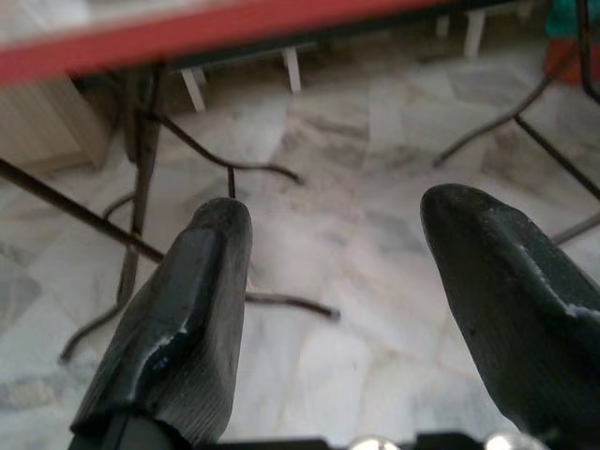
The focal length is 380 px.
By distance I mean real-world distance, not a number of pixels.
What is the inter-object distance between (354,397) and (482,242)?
0.74 m

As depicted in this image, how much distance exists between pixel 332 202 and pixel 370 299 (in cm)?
31.9

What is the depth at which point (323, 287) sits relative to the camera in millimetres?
889

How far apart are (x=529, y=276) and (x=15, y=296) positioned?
1.24m

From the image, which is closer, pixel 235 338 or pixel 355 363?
pixel 235 338

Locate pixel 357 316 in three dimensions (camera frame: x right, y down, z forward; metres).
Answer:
(0.130, 0.212, 0.833)

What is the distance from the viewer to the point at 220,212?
0.09m

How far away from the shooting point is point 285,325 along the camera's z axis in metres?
0.84

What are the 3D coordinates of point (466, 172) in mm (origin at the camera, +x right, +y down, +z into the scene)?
(476, -136, 1070)

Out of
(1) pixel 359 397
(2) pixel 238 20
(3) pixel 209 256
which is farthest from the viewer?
(1) pixel 359 397

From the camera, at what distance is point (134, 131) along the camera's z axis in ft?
1.95

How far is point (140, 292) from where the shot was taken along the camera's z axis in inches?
2.56

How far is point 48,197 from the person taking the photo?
1.860 feet

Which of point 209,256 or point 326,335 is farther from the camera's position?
point 326,335

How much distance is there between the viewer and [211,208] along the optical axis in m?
0.09

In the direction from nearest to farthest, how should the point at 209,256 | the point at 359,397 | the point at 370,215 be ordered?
1. the point at 209,256
2. the point at 359,397
3. the point at 370,215

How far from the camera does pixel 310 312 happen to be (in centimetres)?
85.2

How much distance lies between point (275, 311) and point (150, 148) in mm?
454

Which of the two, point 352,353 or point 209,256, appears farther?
point 352,353

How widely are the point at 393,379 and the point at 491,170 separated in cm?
65.7

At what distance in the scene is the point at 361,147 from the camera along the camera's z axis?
47.57 inches

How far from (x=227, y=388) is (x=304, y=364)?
2.496 feet

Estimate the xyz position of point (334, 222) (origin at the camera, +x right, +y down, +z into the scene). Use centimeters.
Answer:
(9.5, 0.7, 101.2)
